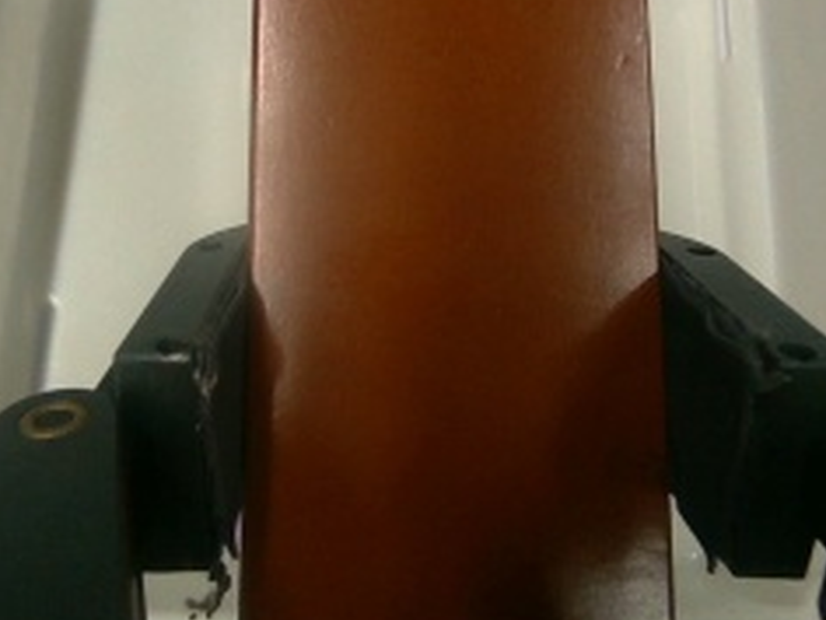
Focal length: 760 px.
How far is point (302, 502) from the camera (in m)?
0.075
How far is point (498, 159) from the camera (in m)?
0.078
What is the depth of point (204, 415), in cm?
6.7
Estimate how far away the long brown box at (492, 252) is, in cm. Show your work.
Actual size ~ 4.1 cm
Edges: (253, 252), (652, 252)
Apparent size = 652 - 253 = 399 px
Distance = focal length * actual size / apparent size = 760 * 4.1 / 399 = 7.8 cm
